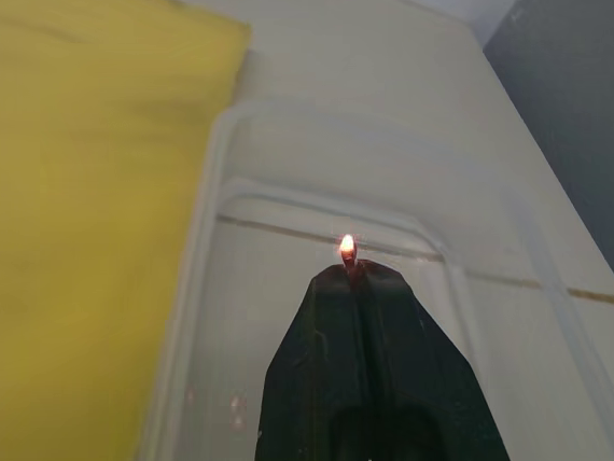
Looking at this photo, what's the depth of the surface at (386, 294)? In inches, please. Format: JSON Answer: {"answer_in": 3.0}
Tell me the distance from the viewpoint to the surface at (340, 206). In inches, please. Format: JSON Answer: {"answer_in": 8.1}
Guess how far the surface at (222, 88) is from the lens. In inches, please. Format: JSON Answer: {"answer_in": 8.8}
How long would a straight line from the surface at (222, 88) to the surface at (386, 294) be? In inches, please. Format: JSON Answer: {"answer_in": 7.1}
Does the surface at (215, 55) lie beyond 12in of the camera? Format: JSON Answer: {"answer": false}
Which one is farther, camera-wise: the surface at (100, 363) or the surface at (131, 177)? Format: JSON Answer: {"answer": "surface at (131, 177)"}
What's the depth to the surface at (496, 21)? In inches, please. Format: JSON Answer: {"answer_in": 19.1}
